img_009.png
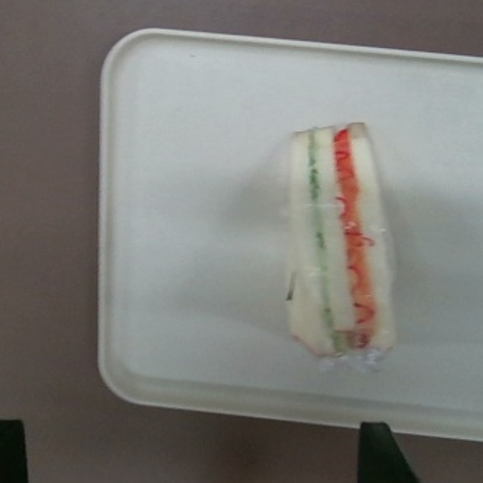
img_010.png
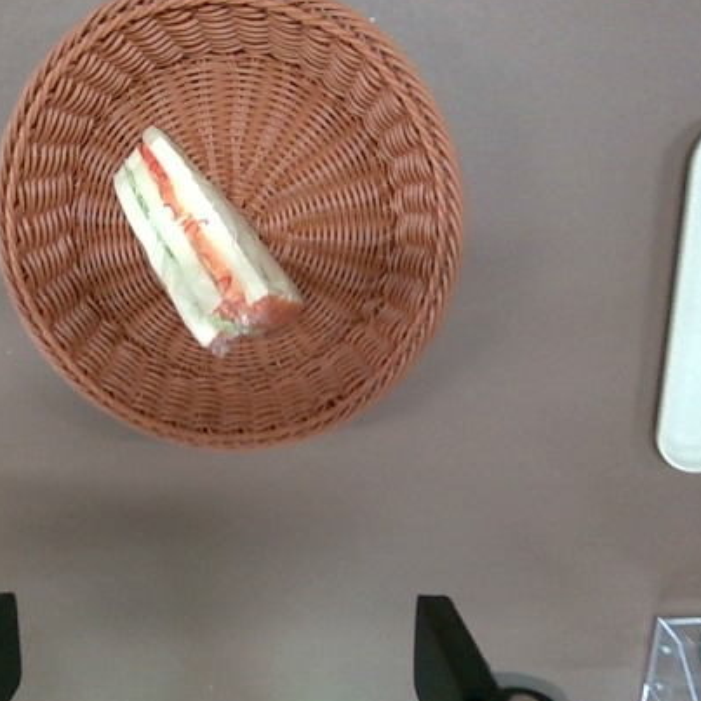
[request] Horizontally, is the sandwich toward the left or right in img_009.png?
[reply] Right.
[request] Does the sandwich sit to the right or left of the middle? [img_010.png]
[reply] Left.
